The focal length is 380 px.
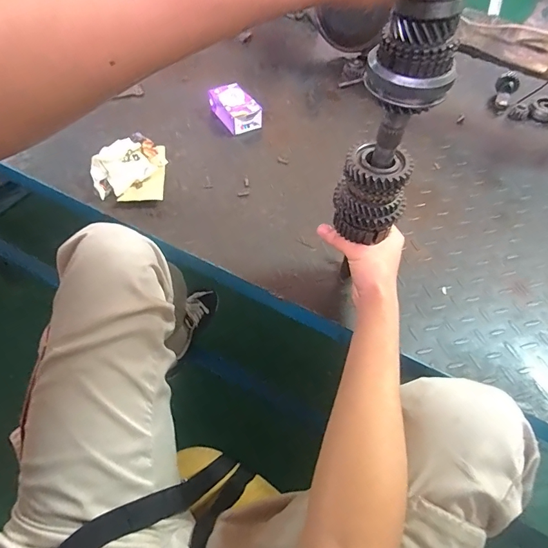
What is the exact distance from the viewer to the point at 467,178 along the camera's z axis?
68.5 cm

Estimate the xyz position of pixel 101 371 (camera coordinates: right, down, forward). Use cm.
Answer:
(-19.1, 10.7, 42.5)

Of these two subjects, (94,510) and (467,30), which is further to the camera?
(467,30)

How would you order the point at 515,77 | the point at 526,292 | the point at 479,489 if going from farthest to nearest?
the point at 515,77, the point at 526,292, the point at 479,489

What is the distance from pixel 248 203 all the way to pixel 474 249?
0.357 metres

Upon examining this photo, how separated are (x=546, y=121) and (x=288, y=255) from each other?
667mm

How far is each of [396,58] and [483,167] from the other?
0.523 m

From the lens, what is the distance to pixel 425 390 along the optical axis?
399mm

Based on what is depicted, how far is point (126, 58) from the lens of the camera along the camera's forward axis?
0.198 metres

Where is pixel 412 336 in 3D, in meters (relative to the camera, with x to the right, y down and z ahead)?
(0.177, 0.080, 0.491)

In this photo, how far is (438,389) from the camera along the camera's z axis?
0.392m

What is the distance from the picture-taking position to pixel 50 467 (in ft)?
1.335

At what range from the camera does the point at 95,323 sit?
1.389 ft

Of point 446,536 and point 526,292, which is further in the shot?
point 526,292

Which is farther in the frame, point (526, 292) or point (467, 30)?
point (467, 30)

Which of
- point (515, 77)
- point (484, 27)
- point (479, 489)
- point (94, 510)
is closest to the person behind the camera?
point (479, 489)

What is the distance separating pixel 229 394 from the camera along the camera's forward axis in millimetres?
908

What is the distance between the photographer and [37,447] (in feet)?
1.371

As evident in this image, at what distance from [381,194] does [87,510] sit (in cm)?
45.1

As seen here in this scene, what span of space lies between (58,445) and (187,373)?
0.536 metres

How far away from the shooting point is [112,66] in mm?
197

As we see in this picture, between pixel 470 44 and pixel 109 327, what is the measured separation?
2.632 feet

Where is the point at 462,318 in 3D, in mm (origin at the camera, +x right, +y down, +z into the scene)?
(251, 60, 511)
